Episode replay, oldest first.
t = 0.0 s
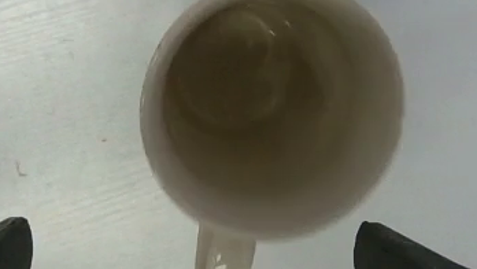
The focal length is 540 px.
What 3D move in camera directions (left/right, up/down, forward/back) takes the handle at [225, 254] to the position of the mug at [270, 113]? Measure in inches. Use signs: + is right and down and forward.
+1.2, -2.6, +3.9
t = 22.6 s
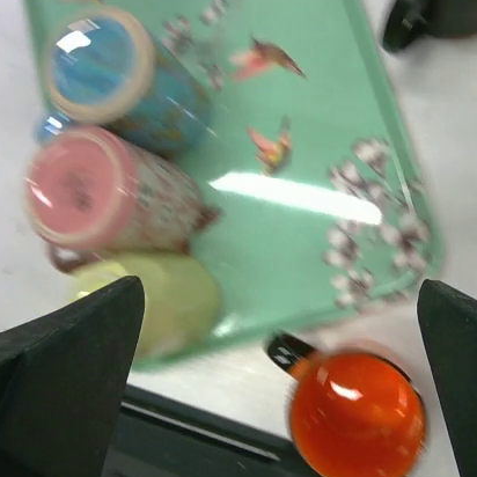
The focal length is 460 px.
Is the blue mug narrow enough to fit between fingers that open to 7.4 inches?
yes
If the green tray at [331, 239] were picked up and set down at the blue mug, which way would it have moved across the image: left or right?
left
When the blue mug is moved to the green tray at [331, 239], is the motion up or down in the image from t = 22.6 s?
down
